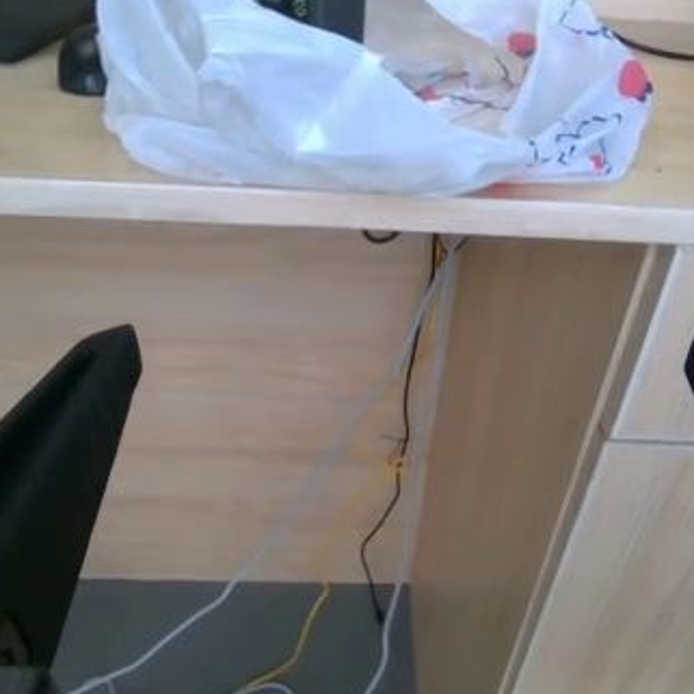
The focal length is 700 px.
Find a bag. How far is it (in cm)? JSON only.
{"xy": [260, 102], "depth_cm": 23.7}
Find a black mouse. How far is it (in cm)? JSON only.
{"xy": [81, 63], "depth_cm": 42.3}
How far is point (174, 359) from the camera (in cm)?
94.3
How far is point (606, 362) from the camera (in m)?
0.407
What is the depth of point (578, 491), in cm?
45.5
